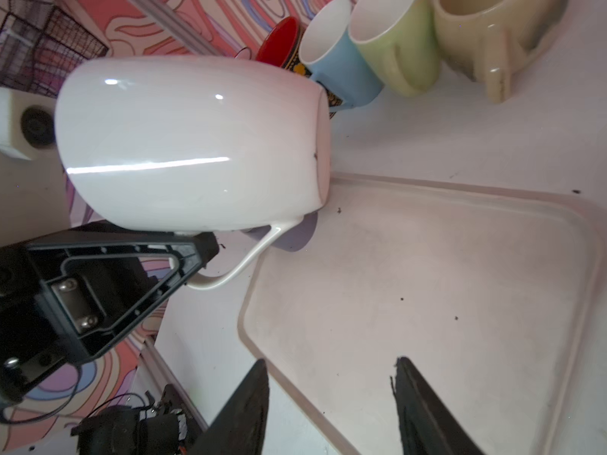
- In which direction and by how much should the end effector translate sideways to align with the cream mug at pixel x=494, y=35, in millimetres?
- 134 mm right
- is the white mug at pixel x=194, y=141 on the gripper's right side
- Nope
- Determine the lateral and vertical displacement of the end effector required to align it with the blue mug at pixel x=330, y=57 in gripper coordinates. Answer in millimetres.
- 8 mm right, 119 mm up
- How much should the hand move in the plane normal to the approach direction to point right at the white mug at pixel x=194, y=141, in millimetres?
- 51 mm left, 70 mm up
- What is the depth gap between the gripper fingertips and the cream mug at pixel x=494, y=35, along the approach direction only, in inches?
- 7.0 in
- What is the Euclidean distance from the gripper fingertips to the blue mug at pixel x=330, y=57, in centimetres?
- 31.3 cm
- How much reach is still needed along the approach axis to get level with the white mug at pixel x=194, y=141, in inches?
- 1.7 in
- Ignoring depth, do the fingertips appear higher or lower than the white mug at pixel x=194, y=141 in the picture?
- Lower
